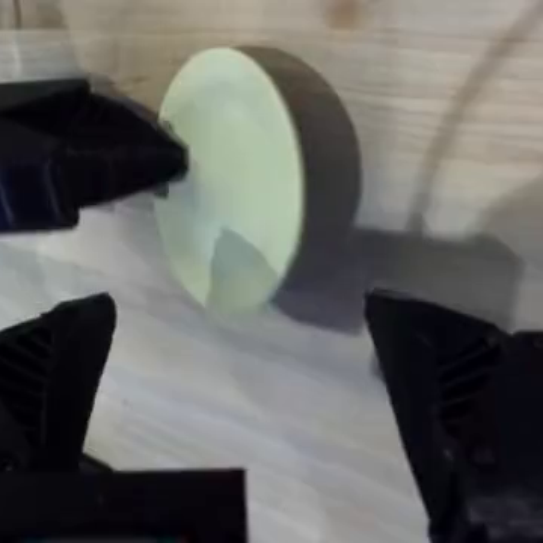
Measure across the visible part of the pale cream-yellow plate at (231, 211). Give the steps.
Real size: about 11.1 cm
Edges: (230, 49), (230, 311)
Apparent size = 311 - 49 = 262 px
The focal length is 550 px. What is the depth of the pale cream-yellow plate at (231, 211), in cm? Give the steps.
Distance = focal length * real size / apparent size = 550 * 11.1 / 262 = 23.3 cm
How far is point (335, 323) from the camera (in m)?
0.260
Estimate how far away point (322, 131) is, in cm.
23.7
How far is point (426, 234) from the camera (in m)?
0.226
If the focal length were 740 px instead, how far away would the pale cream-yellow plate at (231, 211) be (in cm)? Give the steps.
Distance = focal length * real size / apparent size = 740 * 11.1 / 262 = 31.4 cm
